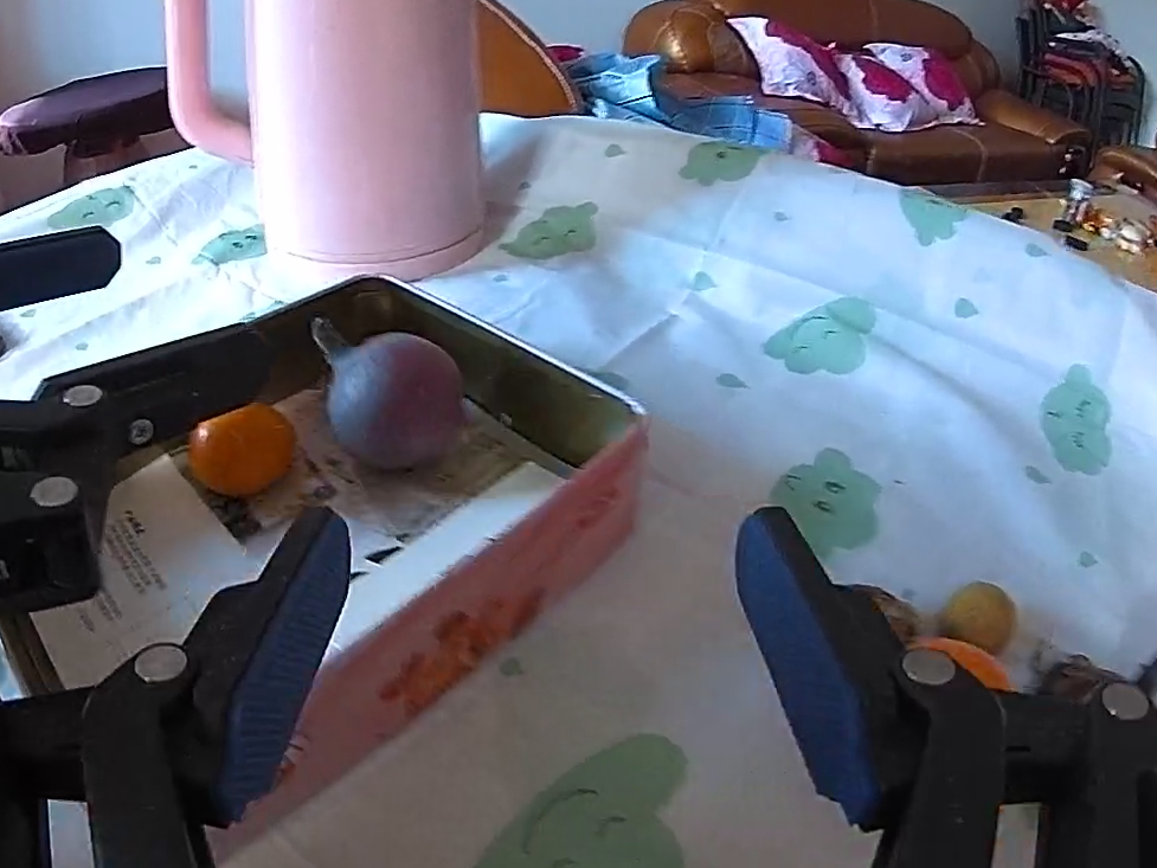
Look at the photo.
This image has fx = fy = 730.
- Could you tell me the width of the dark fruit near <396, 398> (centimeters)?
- around 4.8 cm
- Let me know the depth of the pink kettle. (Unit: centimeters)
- around 36.4 cm
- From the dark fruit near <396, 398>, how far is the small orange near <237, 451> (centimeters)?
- around 5.9 cm
